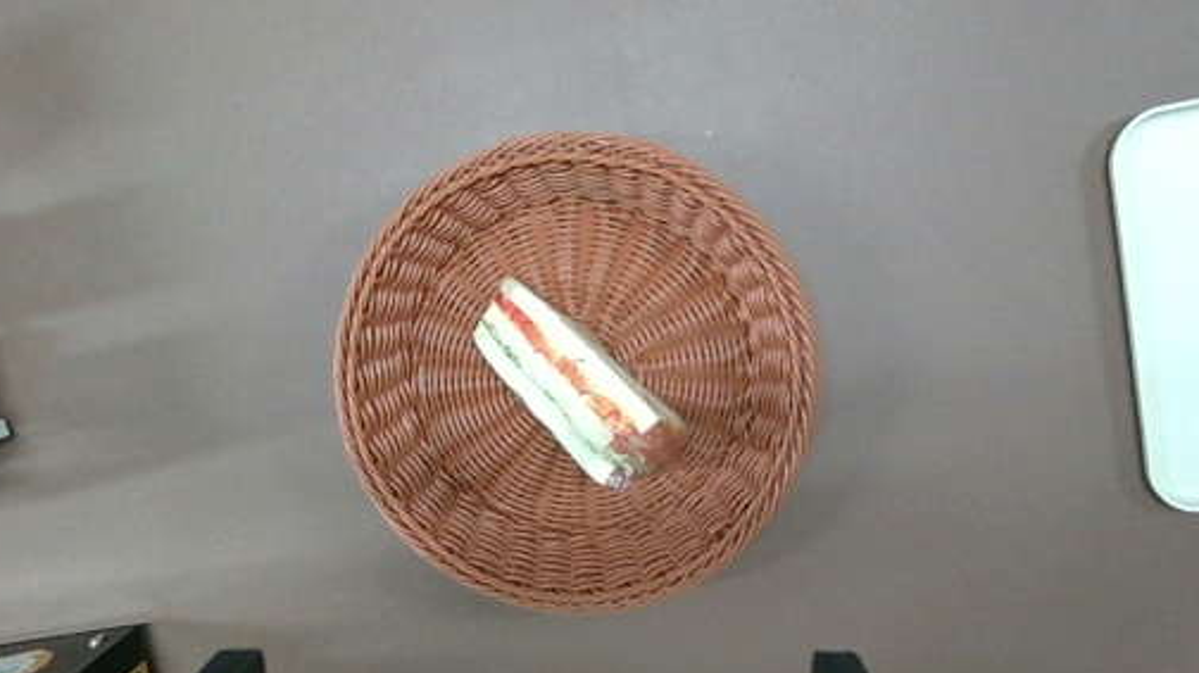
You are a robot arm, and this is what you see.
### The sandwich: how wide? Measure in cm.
5.3cm

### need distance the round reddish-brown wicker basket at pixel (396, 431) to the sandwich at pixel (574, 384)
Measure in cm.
14.5cm

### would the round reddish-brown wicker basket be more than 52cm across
no

